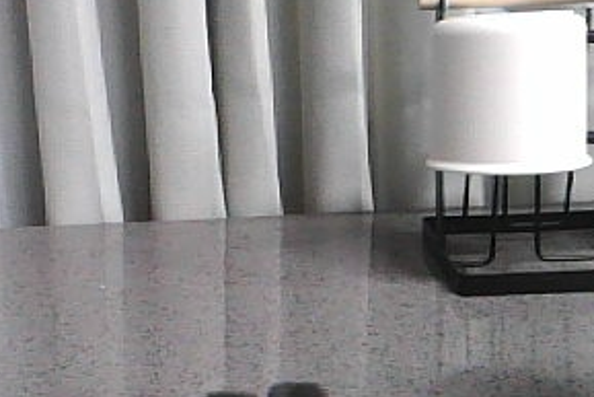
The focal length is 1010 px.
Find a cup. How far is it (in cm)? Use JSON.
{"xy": [506, 99], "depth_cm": 54.9}
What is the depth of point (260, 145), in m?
0.768
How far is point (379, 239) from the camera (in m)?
0.712
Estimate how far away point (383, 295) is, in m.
0.600
